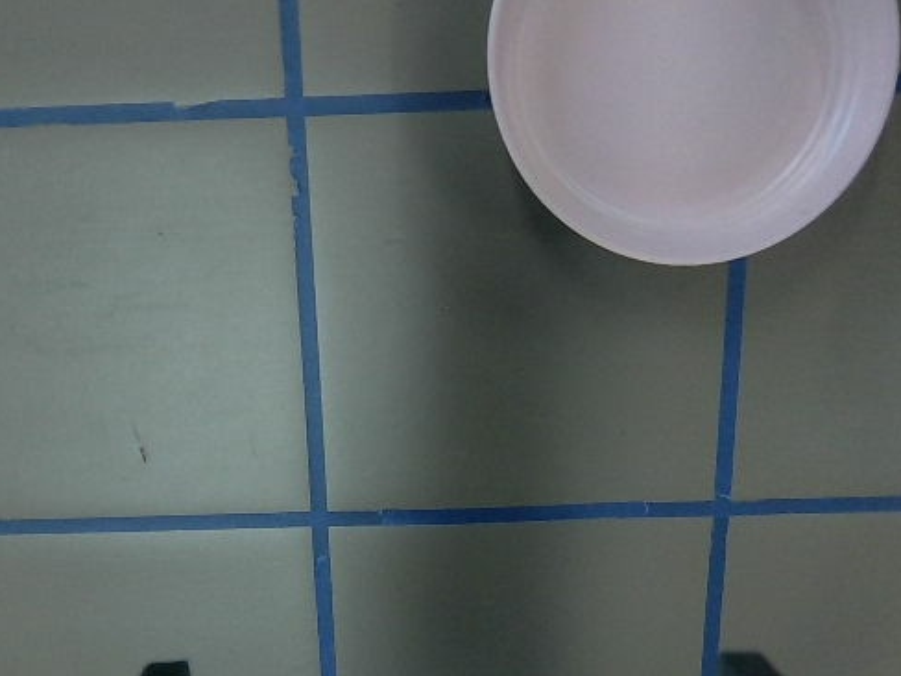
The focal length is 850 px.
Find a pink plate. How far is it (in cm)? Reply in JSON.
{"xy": [695, 80], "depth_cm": 44.4}
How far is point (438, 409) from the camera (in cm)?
50.3
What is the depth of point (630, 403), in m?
0.50
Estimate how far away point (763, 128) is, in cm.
45.0
